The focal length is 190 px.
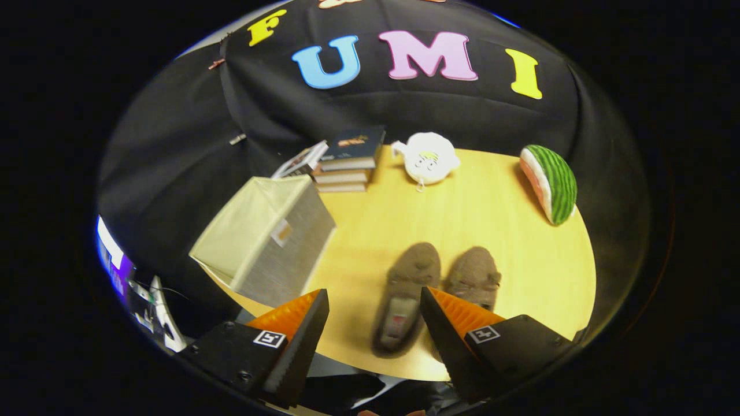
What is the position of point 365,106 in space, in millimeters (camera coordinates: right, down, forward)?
(-43, -542, 693)

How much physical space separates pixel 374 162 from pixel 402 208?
0.152 meters

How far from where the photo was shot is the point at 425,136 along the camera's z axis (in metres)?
0.499

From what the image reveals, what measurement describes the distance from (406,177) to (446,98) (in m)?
0.440

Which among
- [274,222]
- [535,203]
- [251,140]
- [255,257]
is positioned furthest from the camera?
[251,140]

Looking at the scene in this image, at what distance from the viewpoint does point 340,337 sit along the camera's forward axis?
26.0 centimetres

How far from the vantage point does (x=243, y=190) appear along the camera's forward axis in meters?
0.373

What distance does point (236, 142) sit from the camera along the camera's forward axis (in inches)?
34.04

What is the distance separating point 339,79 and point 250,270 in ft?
2.819

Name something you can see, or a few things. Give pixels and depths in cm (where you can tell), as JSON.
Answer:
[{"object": "round wooden table", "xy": [509, 219], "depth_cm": 36.6}, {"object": "watermelon-slice toy", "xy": [549, 184]}, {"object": "storage box", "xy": [267, 237], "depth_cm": 24.7}, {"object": "white plush toy", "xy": [429, 157], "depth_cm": 45.9}]

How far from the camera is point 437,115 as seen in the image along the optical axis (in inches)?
25.48

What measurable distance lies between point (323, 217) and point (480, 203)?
373 millimetres

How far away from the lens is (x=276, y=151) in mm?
979

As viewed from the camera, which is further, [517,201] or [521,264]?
[517,201]

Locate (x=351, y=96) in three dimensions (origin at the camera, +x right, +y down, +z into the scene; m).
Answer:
(-0.106, -0.594, 0.666)

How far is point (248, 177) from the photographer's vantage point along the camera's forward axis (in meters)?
0.987

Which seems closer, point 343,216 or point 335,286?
point 335,286

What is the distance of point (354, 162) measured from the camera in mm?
466
